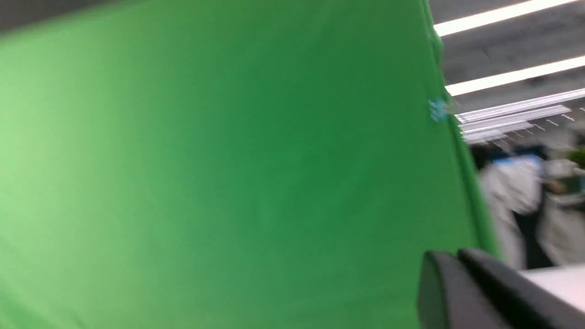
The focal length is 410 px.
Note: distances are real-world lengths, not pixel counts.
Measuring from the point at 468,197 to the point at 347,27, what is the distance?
352 mm

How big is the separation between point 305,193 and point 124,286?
354 mm

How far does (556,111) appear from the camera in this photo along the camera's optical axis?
3.714m

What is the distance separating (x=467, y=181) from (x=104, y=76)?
2.146ft

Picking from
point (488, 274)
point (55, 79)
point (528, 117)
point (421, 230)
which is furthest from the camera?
point (528, 117)

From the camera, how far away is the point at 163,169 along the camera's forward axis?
722 mm

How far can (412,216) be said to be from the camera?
67.4cm

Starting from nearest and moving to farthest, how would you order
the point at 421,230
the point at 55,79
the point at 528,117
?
1. the point at 421,230
2. the point at 55,79
3. the point at 528,117

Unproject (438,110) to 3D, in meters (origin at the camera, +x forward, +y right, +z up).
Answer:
(0.688, 0.228, 0.101)

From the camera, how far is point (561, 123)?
3.669 m

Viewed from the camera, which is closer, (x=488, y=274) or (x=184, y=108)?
(x=488, y=274)

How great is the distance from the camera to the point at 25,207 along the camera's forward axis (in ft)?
2.451

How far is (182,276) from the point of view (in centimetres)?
71.2

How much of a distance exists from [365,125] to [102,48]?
48.5 centimetres

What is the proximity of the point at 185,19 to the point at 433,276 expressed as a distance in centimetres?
73.0

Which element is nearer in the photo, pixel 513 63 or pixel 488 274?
pixel 488 274

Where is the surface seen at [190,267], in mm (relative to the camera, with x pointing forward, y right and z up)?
(711, -189, -163)

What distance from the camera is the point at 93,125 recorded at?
74.0 cm

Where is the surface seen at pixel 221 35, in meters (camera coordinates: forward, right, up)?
(0.720, -0.137, 0.236)

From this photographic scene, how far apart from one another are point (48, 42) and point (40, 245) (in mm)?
365

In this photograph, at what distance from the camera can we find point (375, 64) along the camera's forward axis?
0.694m

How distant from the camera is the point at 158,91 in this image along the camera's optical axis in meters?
0.729

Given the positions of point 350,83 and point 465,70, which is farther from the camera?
point 465,70
